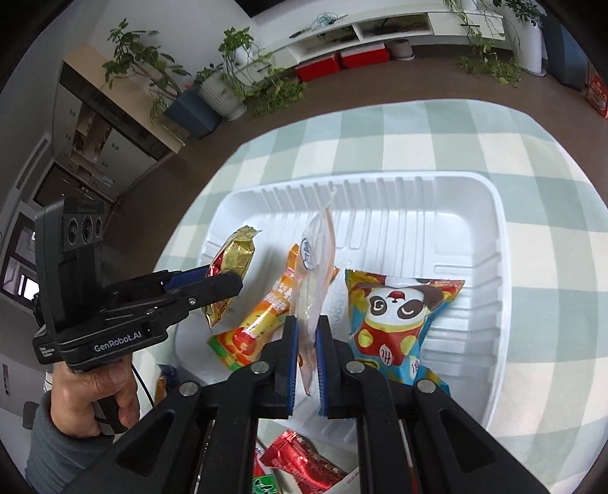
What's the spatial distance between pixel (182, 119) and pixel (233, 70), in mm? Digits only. 763
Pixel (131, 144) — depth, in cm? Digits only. 219.9
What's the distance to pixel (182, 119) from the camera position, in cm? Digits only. 171.2
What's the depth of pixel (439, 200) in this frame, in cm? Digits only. 15.7
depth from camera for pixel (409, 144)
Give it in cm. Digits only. 19.8
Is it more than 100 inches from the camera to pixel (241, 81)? No
